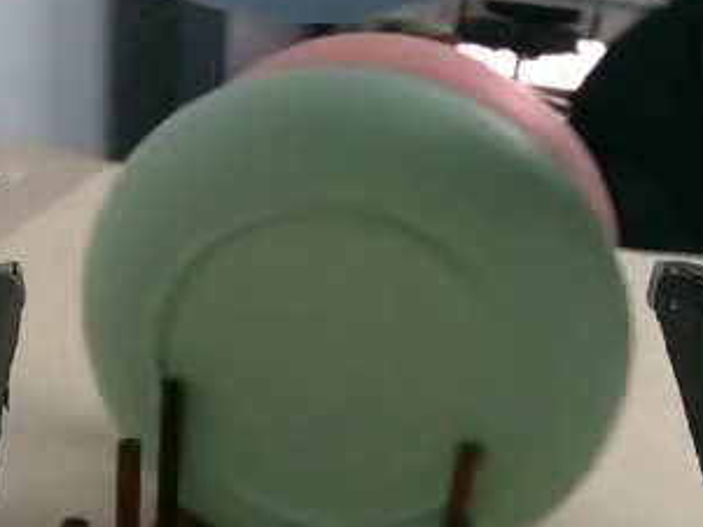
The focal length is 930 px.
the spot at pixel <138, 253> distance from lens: 30 cm
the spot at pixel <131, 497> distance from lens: 28 cm
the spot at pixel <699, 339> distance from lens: 10 cm
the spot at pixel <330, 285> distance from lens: 29 cm
